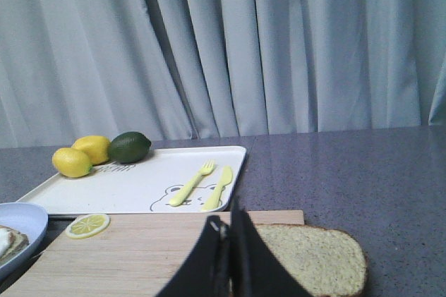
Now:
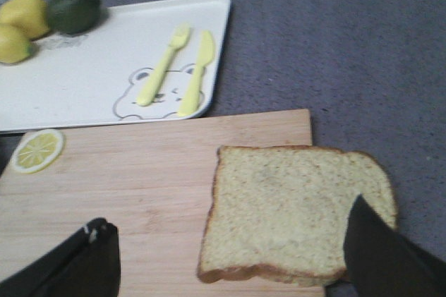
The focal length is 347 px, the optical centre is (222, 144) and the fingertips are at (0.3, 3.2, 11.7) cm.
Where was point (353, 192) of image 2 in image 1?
[333, 252]
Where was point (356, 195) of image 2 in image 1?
[335, 254]
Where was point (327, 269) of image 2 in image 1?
[312, 294]
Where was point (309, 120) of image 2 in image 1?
[303, 217]
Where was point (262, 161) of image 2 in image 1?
[265, 232]
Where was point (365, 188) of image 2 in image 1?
[342, 250]
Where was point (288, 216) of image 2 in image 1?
[283, 263]
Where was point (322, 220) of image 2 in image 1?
[310, 266]
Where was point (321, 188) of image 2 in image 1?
[309, 248]
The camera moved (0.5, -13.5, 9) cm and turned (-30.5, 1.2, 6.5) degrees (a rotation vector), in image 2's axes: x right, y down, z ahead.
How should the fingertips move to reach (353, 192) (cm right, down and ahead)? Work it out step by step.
Same point in image 1: (333, 252)
Lens distortion: small
Corrected for the turn = (333, 252) rotated by (30.5, -1.2, -6.5) degrees = (325, 50)
Shift in y = 50 - 192 = -142 px
Pixels from centre = 50 - 144 = -94 px
Depth = (focal length * move down - pixels from centre * move ahead) / shift = (347 * (-13.5) - (-94) * 9) / (-142) = (-4684.5 - (-846)) / (-142) = -3838.5 / (-142) = 27.0 cm
Right of the camera = (x - centre x) * depth / focal length = (353 - 222) * 27.0 / 347 = 10.2 cm
Down from the camera = (y - centre y) * depth / focal length = (192 - 144) * 27.0 / 347 = 3.7 cm
Offset = (right, down, depth) - fingertips = (10.2, 3.7, 27.0) - (0.3, 3.2, 11.7) = (9.9, 0.5, 15.3) cm
If I closed now, would that point be between the fingertips? no
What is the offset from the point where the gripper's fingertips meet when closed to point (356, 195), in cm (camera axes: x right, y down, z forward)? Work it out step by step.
Same point in image 1: (335, 254)
Lens distortion: small
Corrected for the turn = (335, 254) rotated by (30.5, -1.2, -6.5) degrees = (326, 52)
Shift in y = 52 - 195 = -143 px
Pixels from centre = 52 - 144 = -92 px
Depth = (focal length * move down - pixels from centre * move ahead) / shift = (347 * (-13.5) - (-92) * 9) / (-143) = (-4684.5 - (-828)) / (-143) = -3856.5 / (-143) = 27.0 cm
Right of the camera = (x - centre x) * depth / focal length = (356 - 222) * 27.0 / 347 = 10.4 cm
Down from the camera = (y - centre y) * depth / focal length = (195 - 144) * 27.0 / 347 = 4.0 cm
Offset = (right, down, depth) - fingertips = (10.4, 4.0, 27.0) - (0.3, 3.2, 11.7) = (10.1, 0.8, 15.3) cm
If I closed now, would that point be between the fingertips? no
